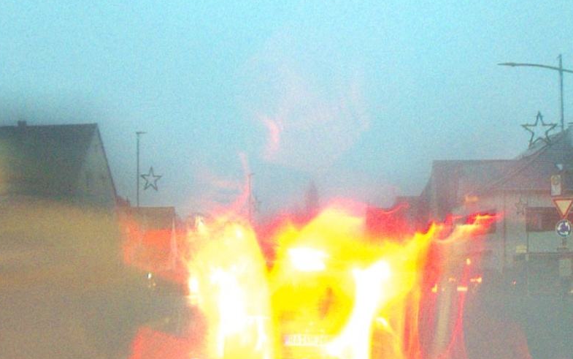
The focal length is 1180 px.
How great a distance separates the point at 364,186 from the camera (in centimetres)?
1133

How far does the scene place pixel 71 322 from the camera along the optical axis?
83.8 feet

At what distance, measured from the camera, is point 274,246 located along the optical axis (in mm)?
11306

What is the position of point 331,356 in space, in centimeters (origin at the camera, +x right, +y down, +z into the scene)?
(43, 161, 1125)

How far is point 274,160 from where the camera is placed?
1141cm

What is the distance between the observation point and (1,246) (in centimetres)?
4914

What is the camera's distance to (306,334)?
445 inches

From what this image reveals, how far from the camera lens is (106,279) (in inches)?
1248

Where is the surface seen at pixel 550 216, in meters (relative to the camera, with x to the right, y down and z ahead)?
(9.45, 1.24, 42.40)

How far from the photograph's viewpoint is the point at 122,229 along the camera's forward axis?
59.2m

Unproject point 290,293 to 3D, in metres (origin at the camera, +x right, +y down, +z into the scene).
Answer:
(0.04, 1.04, 11.32)

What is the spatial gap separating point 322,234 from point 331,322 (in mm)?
817

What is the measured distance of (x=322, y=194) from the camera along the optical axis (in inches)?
449
